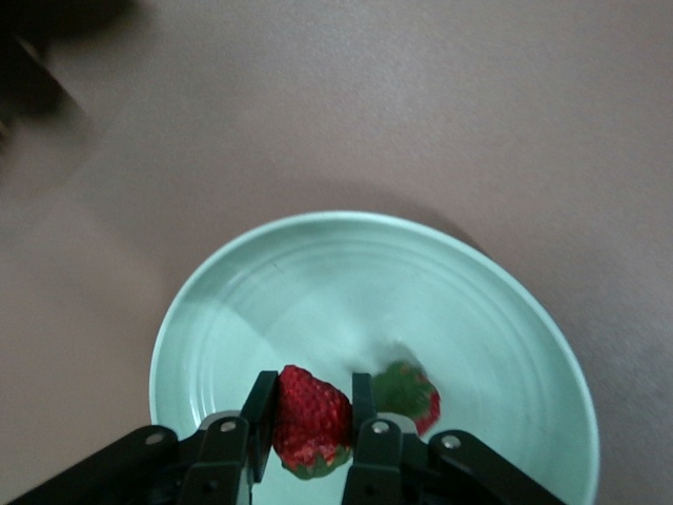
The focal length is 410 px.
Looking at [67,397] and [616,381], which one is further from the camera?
[67,397]

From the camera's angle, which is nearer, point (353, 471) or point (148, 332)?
point (353, 471)

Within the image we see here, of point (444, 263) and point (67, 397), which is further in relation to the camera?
point (67, 397)

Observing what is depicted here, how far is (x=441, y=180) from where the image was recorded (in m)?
0.176

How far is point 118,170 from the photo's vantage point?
0.213 m

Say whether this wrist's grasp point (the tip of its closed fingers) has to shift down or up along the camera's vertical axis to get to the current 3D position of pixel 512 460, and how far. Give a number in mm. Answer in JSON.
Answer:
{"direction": "down", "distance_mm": 31}

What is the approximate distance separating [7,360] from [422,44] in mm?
303

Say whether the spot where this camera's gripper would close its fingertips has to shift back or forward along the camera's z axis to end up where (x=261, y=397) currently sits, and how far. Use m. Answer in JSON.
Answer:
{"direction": "back", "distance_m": 0.024}

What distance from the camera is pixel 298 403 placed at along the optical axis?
5.61 inches

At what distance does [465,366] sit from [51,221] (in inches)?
9.30

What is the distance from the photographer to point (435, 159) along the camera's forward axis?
0.575ft

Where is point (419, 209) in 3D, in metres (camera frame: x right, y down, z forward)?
(0.035, -0.021, 0.181)

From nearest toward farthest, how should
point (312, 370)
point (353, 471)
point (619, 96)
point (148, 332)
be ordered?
point (353, 471) < point (619, 96) < point (312, 370) < point (148, 332)

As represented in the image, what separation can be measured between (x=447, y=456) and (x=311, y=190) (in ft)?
0.413

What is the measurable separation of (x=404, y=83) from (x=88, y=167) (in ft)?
0.559

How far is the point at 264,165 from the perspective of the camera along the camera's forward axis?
0.194 meters

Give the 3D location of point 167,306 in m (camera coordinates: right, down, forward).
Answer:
(-0.094, 0.027, 0.221)

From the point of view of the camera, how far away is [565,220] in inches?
6.59

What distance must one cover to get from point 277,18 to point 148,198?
109 millimetres

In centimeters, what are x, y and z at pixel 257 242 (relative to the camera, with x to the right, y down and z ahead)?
(-3.6, -0.6, 17.7)

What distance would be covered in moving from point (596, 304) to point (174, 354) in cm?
19.4

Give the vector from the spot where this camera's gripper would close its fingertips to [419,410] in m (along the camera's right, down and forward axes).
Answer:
(0.044, 0.004, 0.011)

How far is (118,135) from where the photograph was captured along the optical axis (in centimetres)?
21.0

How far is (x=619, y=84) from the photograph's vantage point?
0.155 meters

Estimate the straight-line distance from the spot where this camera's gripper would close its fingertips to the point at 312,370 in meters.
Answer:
0.039

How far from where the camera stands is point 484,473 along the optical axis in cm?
9.7

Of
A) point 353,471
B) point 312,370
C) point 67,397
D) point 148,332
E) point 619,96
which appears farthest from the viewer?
point 67,397
